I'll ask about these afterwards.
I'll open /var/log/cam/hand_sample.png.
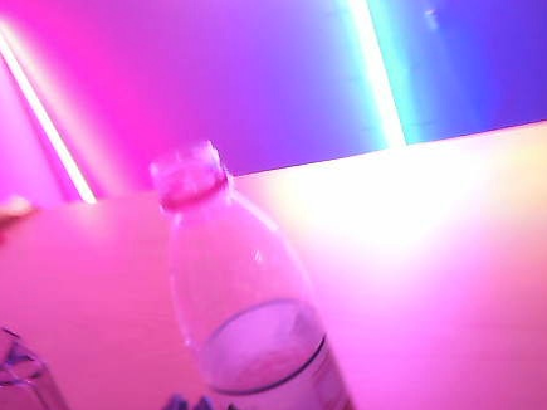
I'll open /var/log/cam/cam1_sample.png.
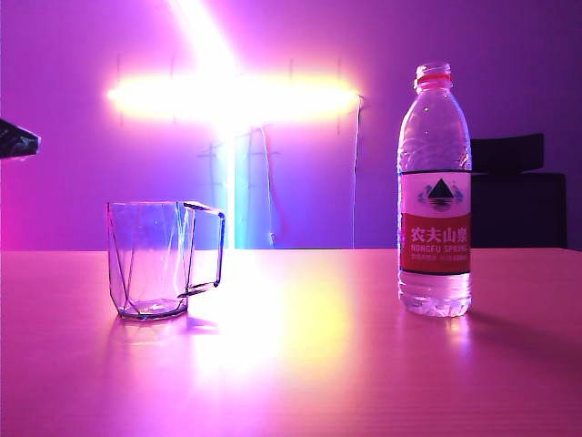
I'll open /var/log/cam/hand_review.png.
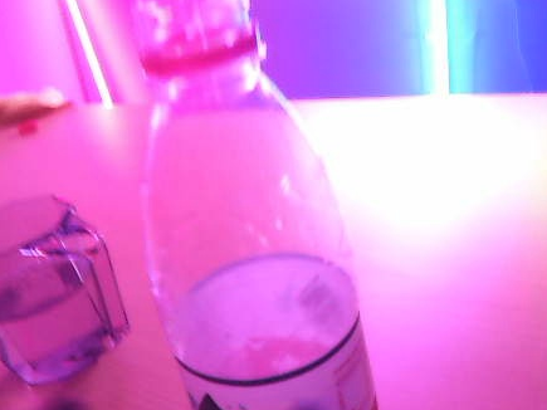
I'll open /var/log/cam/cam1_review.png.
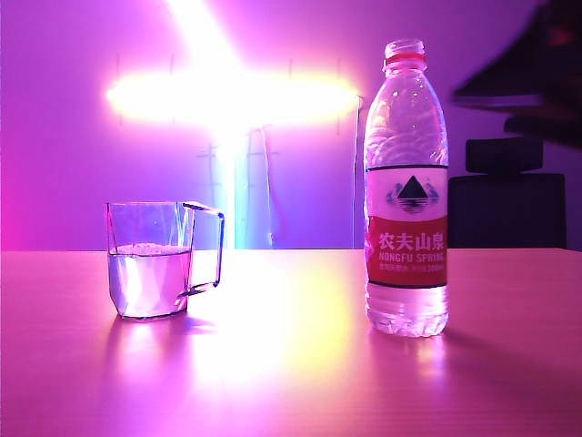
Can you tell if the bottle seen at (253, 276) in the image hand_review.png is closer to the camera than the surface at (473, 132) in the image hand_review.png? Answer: yes
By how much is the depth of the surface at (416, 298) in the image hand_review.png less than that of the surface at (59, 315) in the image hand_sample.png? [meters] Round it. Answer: 0.29
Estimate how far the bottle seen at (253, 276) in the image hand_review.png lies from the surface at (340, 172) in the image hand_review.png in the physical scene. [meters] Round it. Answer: 0.43
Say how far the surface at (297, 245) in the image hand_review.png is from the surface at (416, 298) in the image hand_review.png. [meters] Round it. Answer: 0.25
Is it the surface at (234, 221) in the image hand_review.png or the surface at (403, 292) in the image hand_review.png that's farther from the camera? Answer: surface at (403, 292) in the image hand_review.png
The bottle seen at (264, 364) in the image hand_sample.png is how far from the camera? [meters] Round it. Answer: 0.25
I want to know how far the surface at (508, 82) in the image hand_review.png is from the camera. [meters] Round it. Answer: 1.80
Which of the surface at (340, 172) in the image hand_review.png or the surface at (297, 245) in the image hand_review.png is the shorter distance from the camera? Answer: surface at (297, 245) in the image hand_review.png
